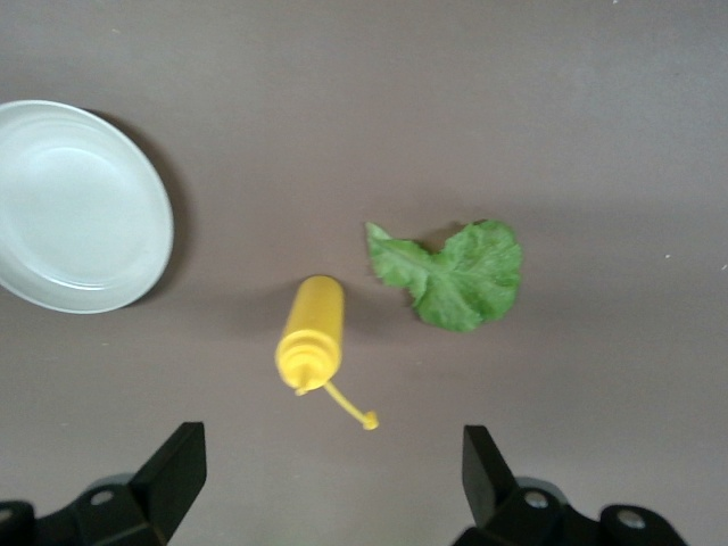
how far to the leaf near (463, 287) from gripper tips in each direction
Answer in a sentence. The displacement from the fingertips to the leaf near (463, 287) in the end-effector frame is 11.2 centimeters right, 1.4 centimeters up and 28.8 centimeters forward.
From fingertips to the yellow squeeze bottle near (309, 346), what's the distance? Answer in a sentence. The straight-line distance between the gripper tips and the yellow squeeze bottle near (309, 346) is 15.9 centimeters.
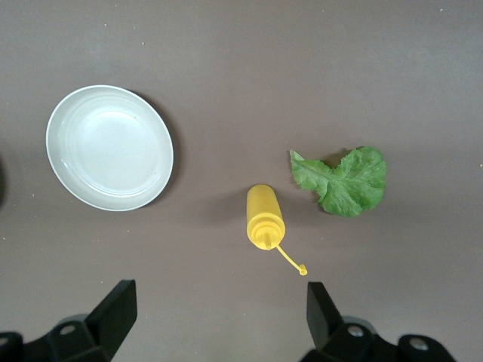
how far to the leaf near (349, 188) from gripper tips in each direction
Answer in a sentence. The displacement from the fingertips to the leaf near (349, 188) in the end-effector frame is 18.8 centimeters right, 1.3 centimeters up and 31.5 centimeters forward.
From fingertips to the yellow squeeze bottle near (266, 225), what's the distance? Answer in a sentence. The straight-line distance between the gripper tips and the yellow squeeze bottle near (266, 225) is 19.0 centimeters.
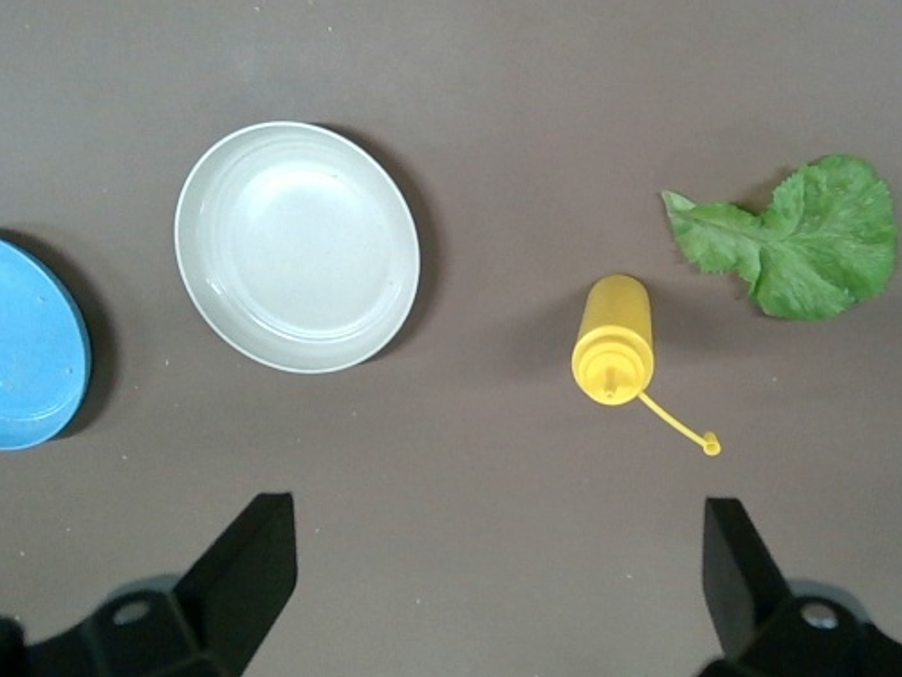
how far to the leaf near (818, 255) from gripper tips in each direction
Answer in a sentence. The displacement from the fingertips to the leaf near (818, 255) in the end-effector frame is 20.5 centimeters right, 2.4 centimeters up and 33.9 centimeters forward.
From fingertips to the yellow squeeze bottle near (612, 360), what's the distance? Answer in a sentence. The straight-line distance between the gripper tips and the yellow squeeze bottle near (612, 360) is 23.2 centimeters.
